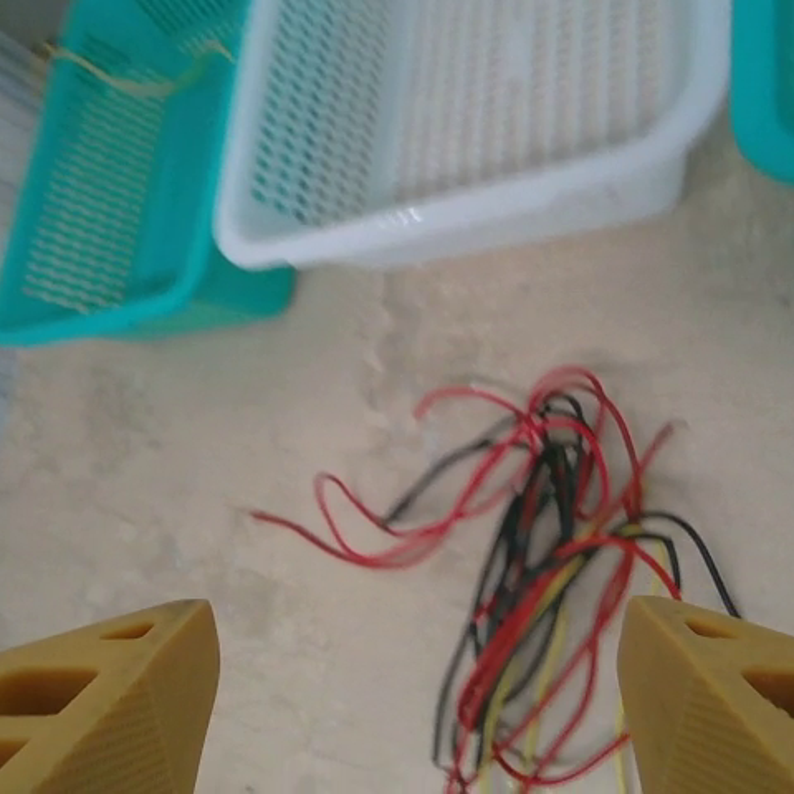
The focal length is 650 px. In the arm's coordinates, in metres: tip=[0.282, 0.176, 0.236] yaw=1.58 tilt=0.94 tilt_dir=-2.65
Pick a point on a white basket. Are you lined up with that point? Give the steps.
White basket: at (407, 131)
Spot straight below the gripper: (711, 621)
Offset right in the picture ≈ -0.146 m
Offset up in the picture ≈ 0.312 m
Picture right, in the arm's axes = (cos(yaw), sin(yaw)) = (cos(1.58), sin(1.58)) = (-0.009, 1.000)
Picture up, in the arm's axes = (-sin(yaw), cos(yaw)) = (-1.000, -0.009)
Move = offset right × picture right + offset up × picture up = -0.146 × (-0.009, 1.000) + 0.312 × (-1.000, -0.009) = (-0.311, -0.149) m
Goal = tip + move = (0.282, 0.176) + (-0.311, -0.149) = (-0.029, 0.027) m
Length of the move = √((-0.311)² + (-0.149)²) = 0.345 m
Lined up (within 0.02 m)? 0.345 ≥ 0.02, so no
